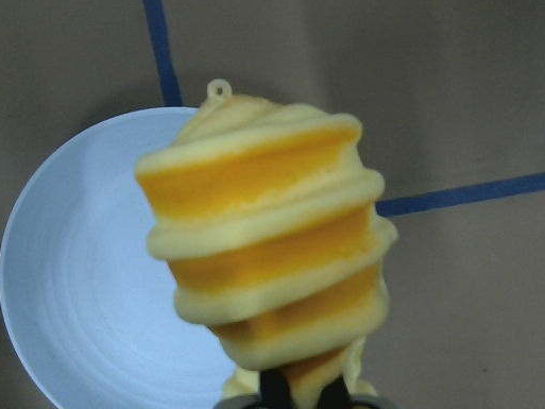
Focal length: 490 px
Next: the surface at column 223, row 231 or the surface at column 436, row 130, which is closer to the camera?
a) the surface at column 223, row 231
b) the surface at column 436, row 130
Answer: a) the surface at column 223, row 231
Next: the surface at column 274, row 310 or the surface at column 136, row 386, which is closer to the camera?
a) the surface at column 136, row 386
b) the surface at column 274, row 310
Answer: b) the surface at column 274, row 310
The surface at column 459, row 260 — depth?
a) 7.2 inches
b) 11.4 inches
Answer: b) 11.4 inches
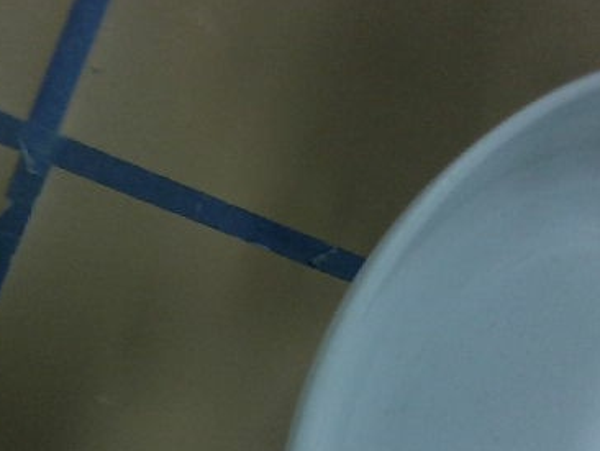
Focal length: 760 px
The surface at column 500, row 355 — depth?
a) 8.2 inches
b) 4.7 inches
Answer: a) 8.2 inches
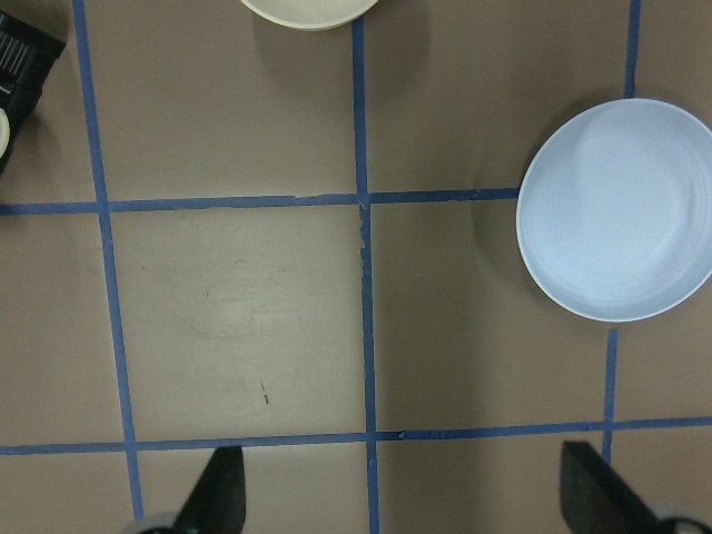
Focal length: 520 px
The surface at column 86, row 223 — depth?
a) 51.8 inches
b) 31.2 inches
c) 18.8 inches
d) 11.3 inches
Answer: c) 18.8 inches
